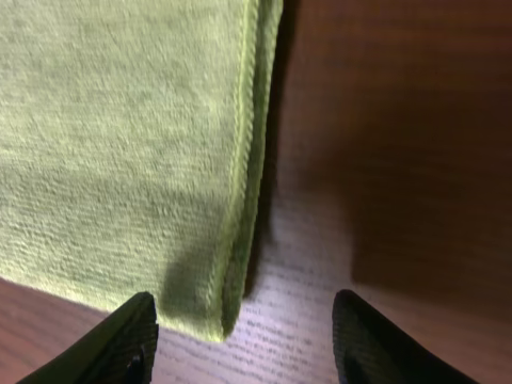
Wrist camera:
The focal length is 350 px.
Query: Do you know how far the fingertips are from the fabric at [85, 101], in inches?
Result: Estimated at 3.5 inches.
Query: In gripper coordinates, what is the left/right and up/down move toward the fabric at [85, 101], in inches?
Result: You'd move 2.1 inches left and 1.9 inches up.
